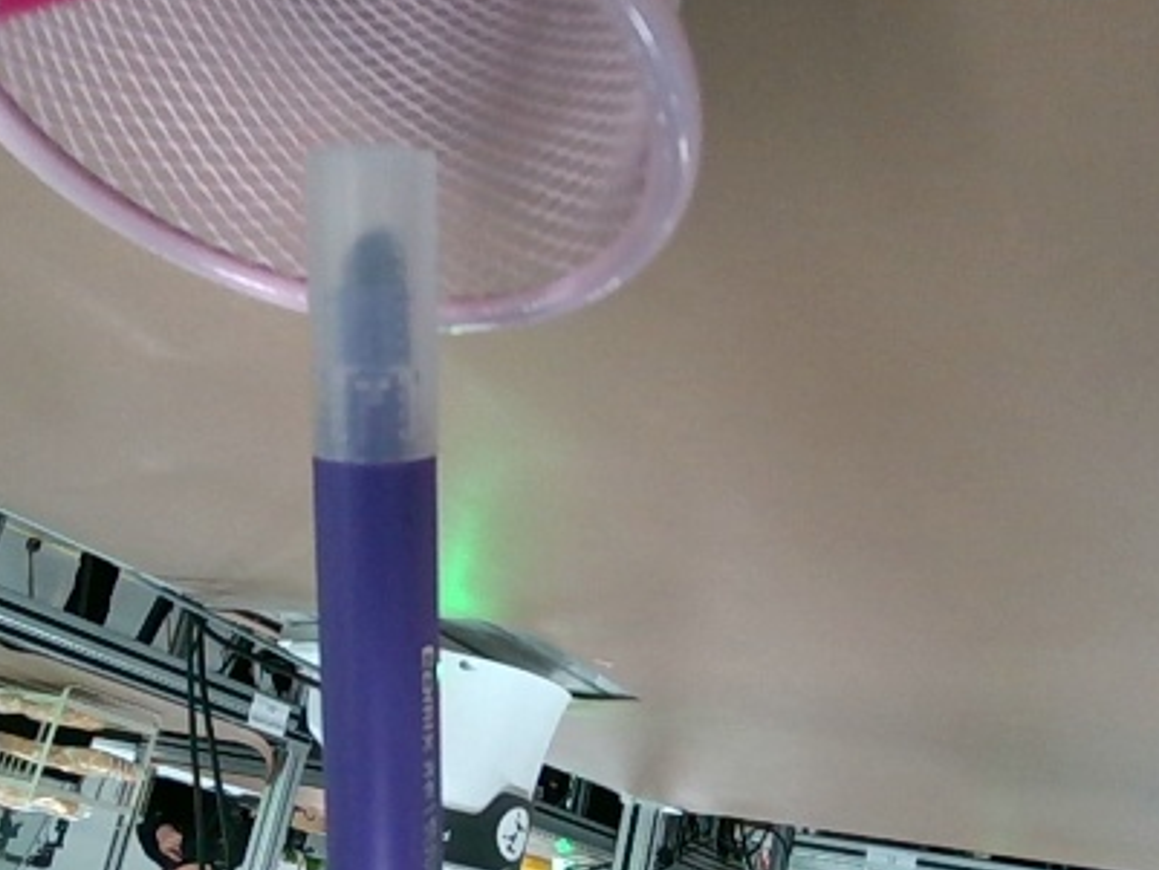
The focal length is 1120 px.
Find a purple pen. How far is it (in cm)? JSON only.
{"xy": [371, 192], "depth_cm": 12.4}
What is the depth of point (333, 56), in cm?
15.9
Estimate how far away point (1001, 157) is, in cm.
23.9
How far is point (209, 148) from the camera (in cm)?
15.9
